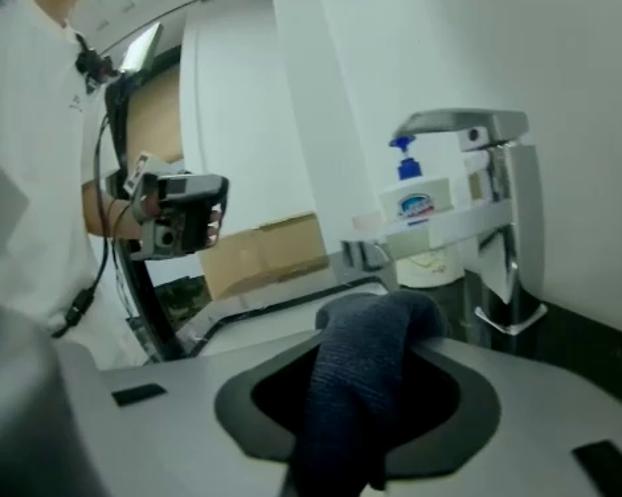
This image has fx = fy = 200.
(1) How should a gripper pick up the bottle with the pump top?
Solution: Grip it around the body and keep it upright, without pressing down on the pump.
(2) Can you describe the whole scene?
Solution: A dark, soft-looking item sits at the lower middle, over a dark opening in a pale surface. Behind it are a bottle with a blue pump top, a grey mechanical-looking fixture and a cardboard box against pale walls. At the left, someone in a white top holds a grey device with cables nearby.
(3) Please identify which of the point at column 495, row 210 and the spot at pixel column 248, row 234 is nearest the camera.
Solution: point at column 495, row 210
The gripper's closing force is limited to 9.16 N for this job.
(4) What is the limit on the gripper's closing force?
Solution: The closing force is limited to 9.16 N.
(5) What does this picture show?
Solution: A wide-angle wrist-camera view shows a dark blue cloth-like item in front of a pump bottle, with a person in white holding a device at the left.
